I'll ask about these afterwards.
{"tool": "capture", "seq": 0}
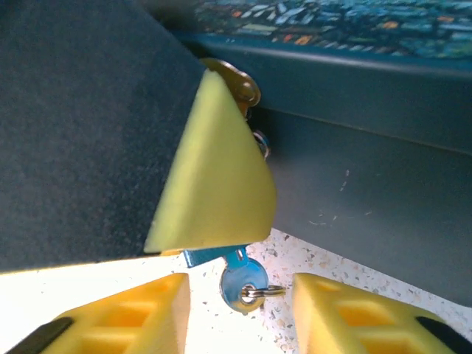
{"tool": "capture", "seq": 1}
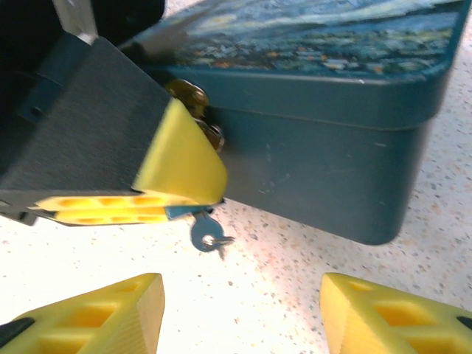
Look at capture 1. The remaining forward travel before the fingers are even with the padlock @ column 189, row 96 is two inches.
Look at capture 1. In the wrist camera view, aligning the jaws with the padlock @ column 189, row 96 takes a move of one inch to the left and two inches up.
